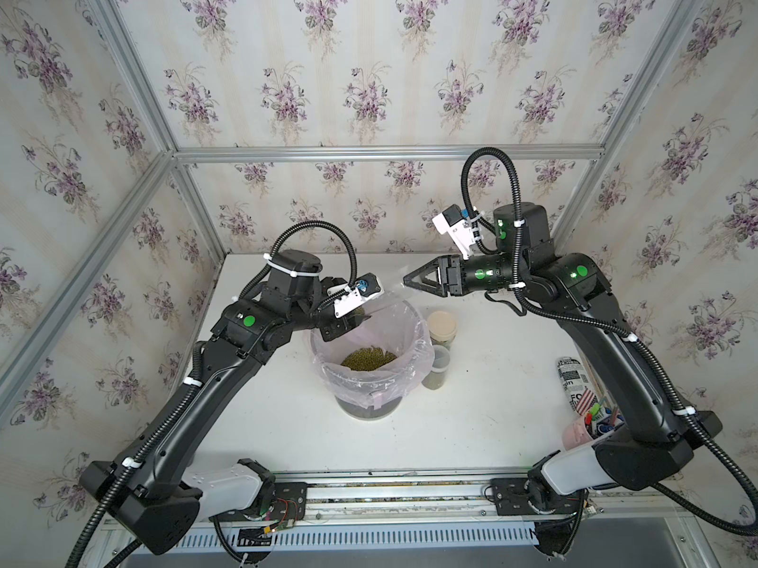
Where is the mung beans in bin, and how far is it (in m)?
(366, 359), 0.933 m
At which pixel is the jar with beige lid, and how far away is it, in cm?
(443, 330), 85.6 cm
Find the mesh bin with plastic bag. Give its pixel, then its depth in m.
(369, 370), 0.661 m
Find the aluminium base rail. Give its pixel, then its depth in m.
(407, 512), 0.738 m
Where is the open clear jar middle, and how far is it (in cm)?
(435, 380), 92.1 cm
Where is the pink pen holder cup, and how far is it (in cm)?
(577, 430), 76.2 cm
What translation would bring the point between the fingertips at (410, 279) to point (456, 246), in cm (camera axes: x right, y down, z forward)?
6.9, -5.0, -6.2
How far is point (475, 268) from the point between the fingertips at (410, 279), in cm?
12.2
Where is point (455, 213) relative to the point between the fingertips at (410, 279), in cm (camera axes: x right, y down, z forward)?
6.8, -10.5, -5.5
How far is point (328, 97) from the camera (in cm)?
88.6
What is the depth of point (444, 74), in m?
0.857
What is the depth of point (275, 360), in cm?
48.3
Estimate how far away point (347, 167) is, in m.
1.037
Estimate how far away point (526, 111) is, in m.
0.924
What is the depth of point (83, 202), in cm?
68.8
